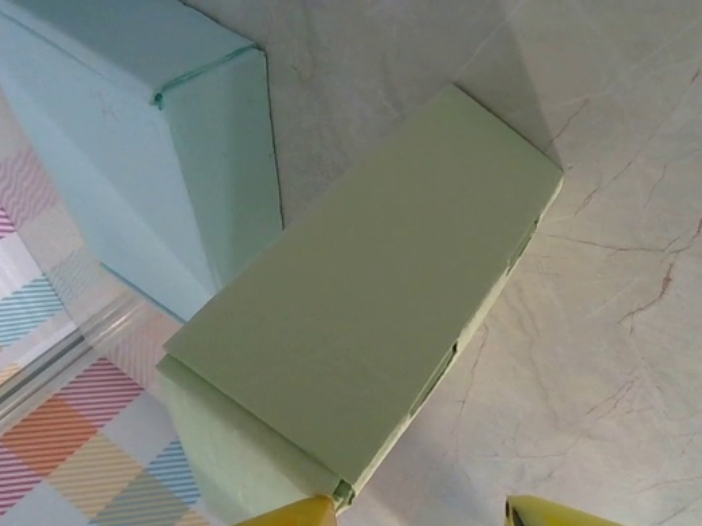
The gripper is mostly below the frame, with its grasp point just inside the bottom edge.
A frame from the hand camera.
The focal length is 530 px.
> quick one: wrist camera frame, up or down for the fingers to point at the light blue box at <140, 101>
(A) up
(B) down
A
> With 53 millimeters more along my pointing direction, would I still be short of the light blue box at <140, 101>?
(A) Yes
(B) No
A
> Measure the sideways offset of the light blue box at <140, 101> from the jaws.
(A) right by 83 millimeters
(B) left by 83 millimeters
B
